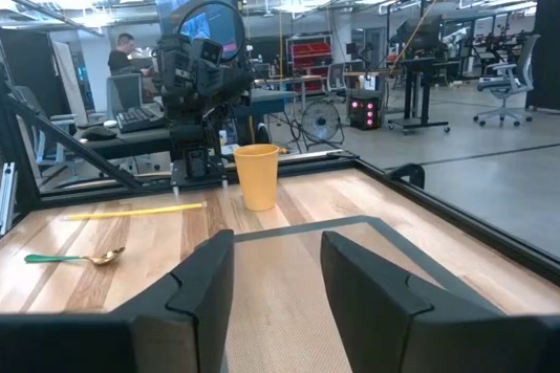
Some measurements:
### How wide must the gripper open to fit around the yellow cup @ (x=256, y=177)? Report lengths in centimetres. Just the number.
6

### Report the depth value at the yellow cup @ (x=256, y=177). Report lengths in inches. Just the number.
23

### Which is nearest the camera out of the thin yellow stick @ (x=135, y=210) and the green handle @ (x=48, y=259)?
green handle

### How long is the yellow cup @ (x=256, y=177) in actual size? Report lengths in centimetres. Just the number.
12

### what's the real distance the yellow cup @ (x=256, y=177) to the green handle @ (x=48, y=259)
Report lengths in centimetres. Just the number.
34

